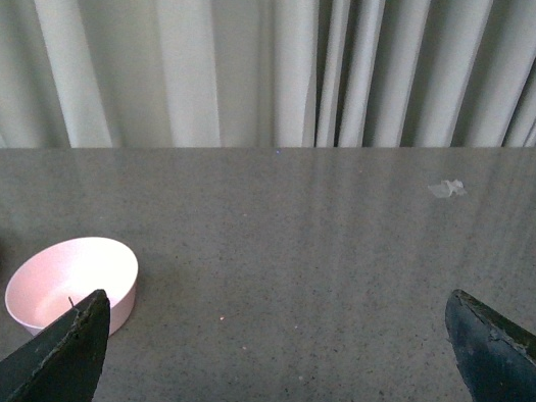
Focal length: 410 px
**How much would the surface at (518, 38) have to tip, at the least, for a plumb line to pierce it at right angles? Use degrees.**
84 degrees.

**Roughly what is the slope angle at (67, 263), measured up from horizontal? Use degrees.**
63 degrees.

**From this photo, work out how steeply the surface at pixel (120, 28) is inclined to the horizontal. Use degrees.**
87 degrees.

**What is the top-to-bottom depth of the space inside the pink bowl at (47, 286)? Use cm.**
4.0 centimeters.

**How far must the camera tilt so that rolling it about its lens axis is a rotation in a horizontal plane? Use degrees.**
58 degrees.

